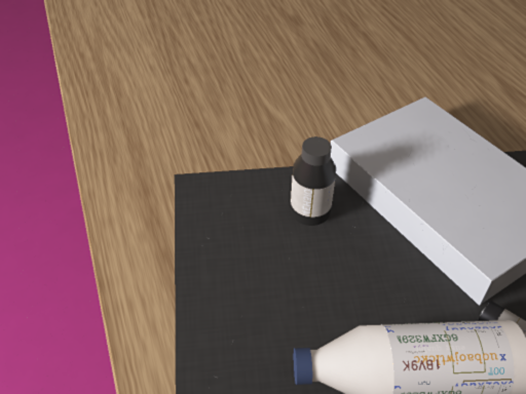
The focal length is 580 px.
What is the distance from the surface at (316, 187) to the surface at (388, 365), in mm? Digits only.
203
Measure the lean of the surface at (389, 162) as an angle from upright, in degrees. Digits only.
90
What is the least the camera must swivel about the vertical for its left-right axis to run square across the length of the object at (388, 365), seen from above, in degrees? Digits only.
87
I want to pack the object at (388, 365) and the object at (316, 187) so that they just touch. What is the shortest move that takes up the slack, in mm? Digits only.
153
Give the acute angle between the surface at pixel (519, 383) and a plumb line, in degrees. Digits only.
23
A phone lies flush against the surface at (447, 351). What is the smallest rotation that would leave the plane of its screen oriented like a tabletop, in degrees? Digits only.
14
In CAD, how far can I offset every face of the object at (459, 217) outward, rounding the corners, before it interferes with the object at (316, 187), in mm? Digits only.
40
